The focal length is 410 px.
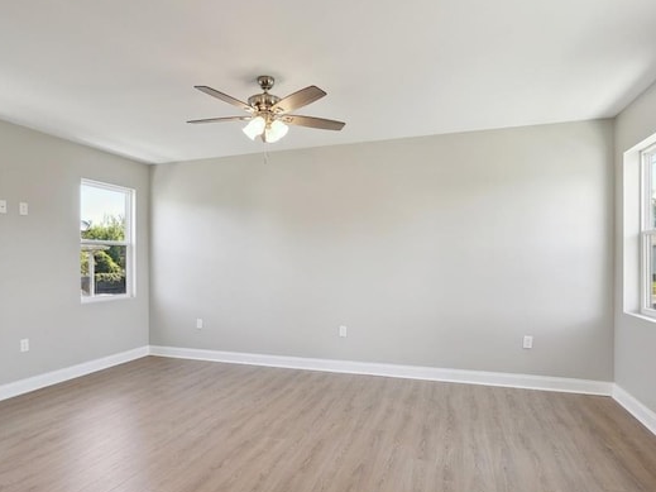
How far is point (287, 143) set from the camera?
4588mm

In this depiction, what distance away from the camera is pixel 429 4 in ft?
6.84

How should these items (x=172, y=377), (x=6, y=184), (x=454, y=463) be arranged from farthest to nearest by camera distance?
(x=172, y=377)
(x=6, y=184)
(x=454, y=463)

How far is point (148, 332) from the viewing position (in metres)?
5.35

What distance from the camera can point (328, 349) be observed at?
465 centimetres

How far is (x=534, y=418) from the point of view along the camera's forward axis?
10.9 ft

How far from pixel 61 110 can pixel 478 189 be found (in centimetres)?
395

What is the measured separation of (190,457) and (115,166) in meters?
3.69

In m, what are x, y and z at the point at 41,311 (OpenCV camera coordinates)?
(-2.87, 0.66, 3.93)

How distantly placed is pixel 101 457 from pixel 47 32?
2582 millimetres

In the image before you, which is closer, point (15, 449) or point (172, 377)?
point (15, 449)

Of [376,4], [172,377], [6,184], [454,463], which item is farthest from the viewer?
[172,377]

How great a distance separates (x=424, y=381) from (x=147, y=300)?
12.0ft

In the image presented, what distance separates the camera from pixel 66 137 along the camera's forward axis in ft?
13.7

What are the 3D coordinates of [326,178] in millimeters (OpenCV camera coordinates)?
(-21, -771, 4709)

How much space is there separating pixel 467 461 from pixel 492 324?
72.2 inches

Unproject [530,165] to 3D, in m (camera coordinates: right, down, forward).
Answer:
(1.98, -0.79, 4.08)

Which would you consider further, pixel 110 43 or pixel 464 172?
pixel 464 172

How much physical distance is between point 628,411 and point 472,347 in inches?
51.7

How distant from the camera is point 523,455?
8.78 feet

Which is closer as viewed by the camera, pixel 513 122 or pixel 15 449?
pixel 15 449

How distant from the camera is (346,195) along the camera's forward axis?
4.64m

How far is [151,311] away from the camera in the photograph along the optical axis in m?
5.36
